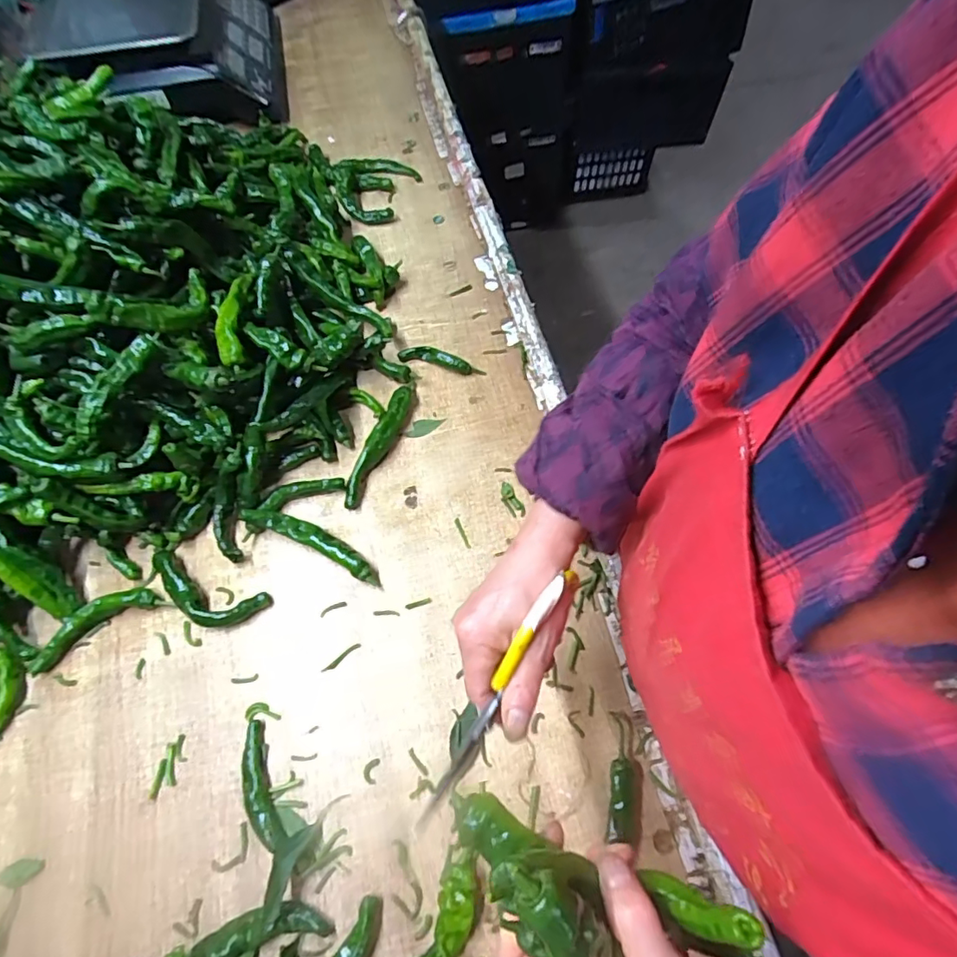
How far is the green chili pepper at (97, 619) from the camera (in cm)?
52.9
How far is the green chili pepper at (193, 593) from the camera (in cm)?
53.2
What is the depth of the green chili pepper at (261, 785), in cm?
46.2
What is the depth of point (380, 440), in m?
0.587
